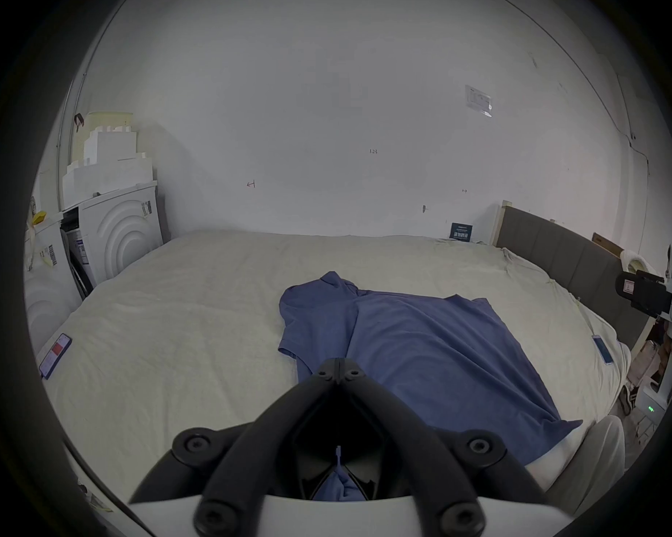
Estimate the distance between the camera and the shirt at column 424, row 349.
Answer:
38.3 cm.
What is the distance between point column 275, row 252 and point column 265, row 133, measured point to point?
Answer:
65.8 cm.
